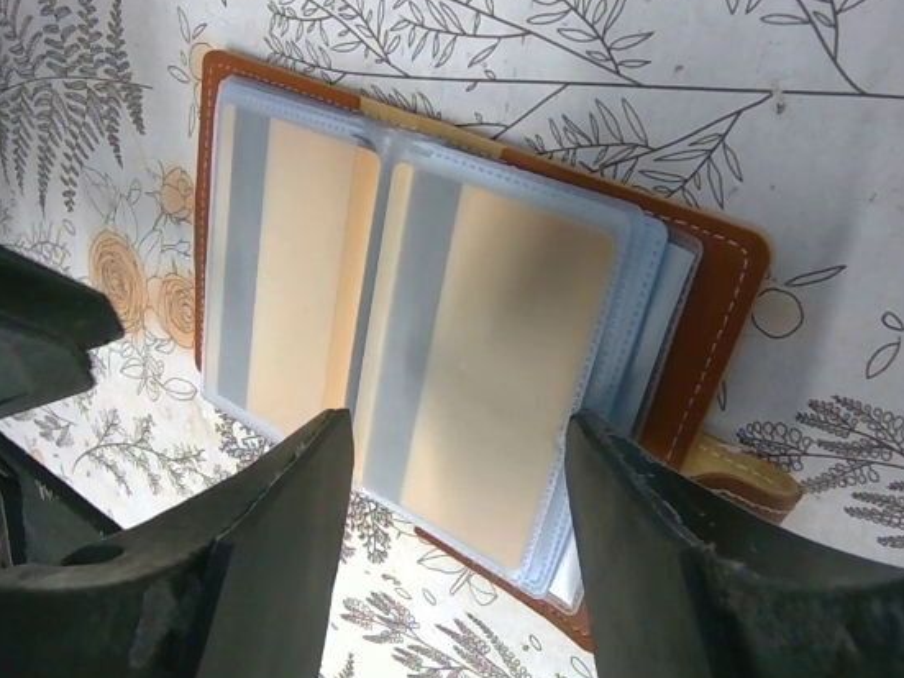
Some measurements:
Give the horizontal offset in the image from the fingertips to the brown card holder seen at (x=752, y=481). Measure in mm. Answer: right: 58
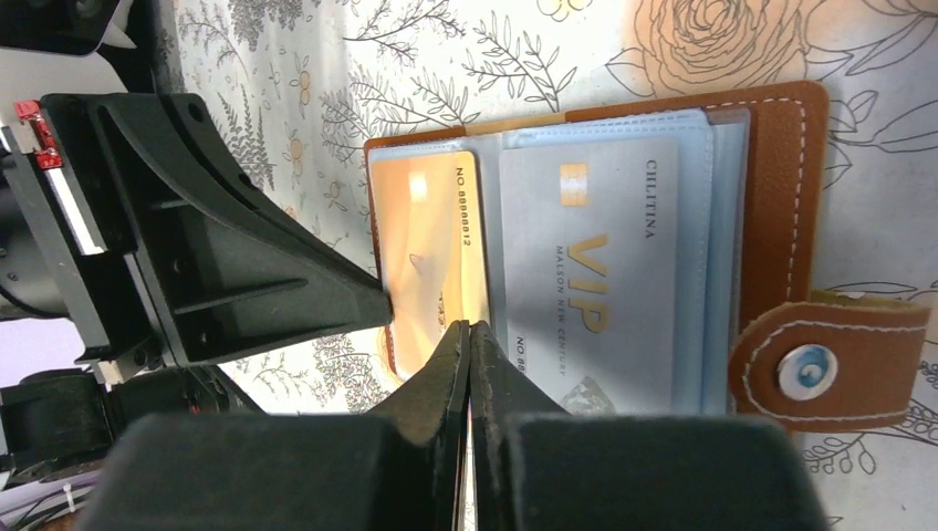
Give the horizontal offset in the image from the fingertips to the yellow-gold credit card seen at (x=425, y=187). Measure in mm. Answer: left: 16
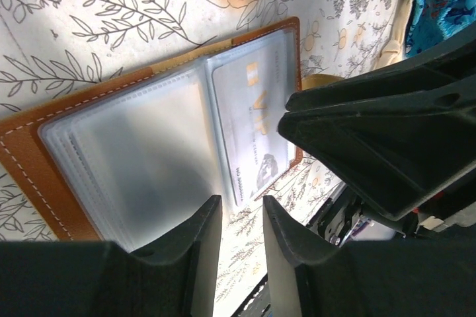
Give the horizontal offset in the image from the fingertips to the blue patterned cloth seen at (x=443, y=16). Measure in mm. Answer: right: 201
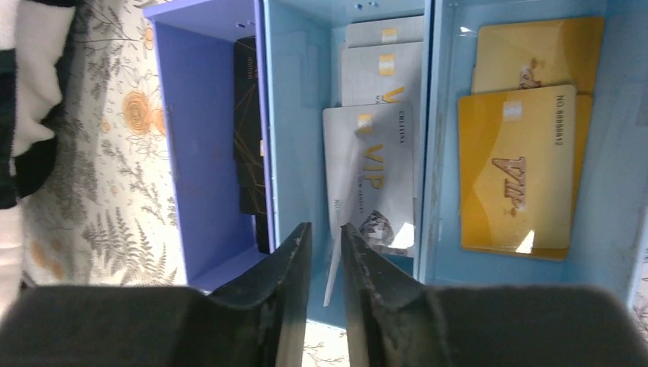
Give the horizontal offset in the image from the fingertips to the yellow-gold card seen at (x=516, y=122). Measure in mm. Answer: right: 99
